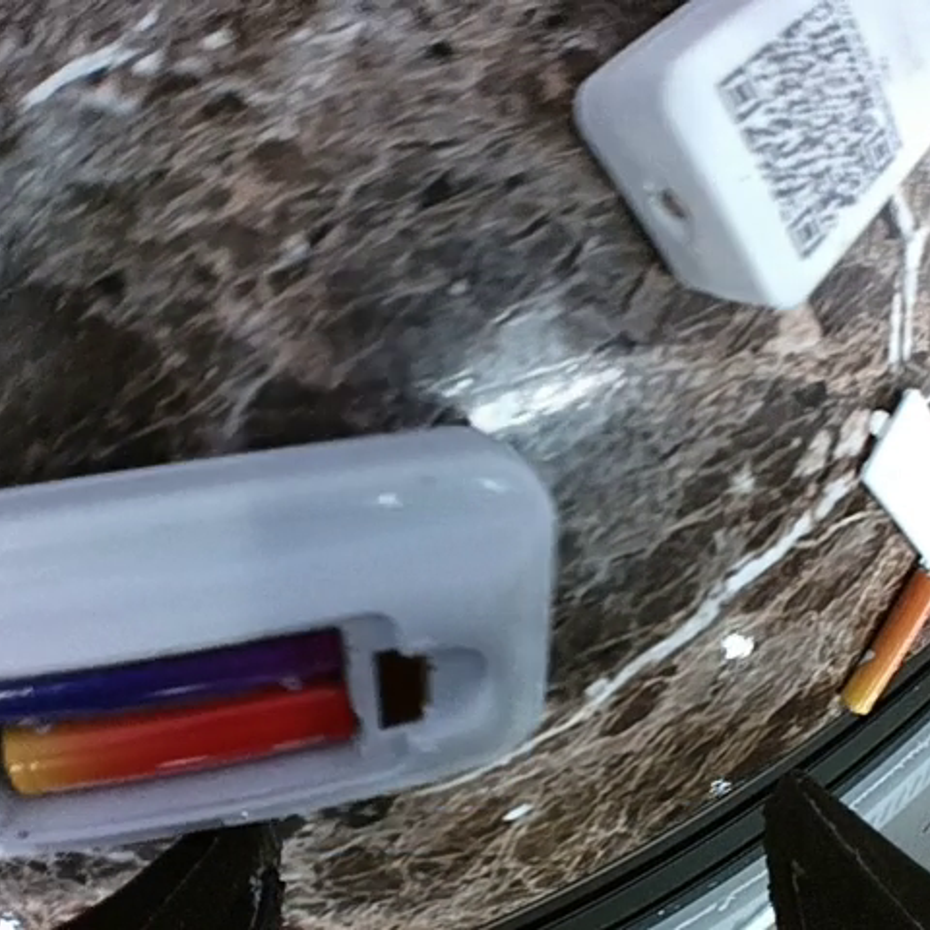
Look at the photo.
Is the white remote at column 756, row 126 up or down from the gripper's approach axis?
up
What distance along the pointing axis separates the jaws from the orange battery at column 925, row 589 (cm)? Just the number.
6.6
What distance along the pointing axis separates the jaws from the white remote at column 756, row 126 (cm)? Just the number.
1.1
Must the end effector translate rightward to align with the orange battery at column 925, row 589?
yes
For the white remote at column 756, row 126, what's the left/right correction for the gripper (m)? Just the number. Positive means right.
0.025
